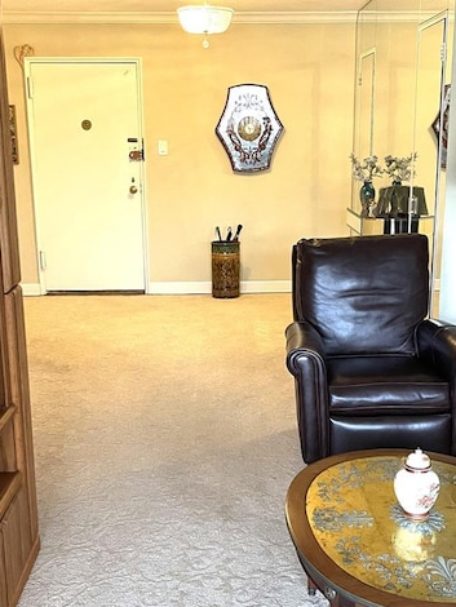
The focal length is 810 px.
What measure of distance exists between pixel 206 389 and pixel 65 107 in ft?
11.0

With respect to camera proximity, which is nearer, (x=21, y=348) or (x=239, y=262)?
(x=21, y=348)

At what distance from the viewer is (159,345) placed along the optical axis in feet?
18.1

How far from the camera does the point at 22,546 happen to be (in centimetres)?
262

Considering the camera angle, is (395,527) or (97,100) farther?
(97,100)

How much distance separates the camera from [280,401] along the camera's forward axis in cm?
436

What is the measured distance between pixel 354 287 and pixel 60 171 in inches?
156

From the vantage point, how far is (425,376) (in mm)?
3289

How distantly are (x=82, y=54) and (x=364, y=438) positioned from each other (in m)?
4.78

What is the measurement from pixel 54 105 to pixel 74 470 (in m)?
4.19

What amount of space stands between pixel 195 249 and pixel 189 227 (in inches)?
8.0

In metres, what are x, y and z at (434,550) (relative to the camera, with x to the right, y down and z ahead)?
(0.53, 0.63, 2.02)

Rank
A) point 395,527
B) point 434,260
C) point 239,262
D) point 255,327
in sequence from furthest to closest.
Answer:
point 239,262 → point 255,327 → point 434,260 → point 395,527

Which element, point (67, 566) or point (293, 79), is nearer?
point (67, 566)

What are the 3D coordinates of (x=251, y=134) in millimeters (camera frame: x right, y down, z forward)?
(198, -1419, 6849)

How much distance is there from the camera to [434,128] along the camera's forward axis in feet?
14.5

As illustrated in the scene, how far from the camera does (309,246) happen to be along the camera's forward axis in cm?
379

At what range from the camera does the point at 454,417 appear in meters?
3.17

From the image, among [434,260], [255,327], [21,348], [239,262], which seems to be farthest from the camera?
[239,262]

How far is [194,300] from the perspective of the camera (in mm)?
6946

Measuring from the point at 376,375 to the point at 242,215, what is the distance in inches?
153

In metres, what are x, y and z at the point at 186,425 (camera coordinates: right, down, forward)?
(-0.21, 0.61, 4.02)

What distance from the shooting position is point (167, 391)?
179 inches
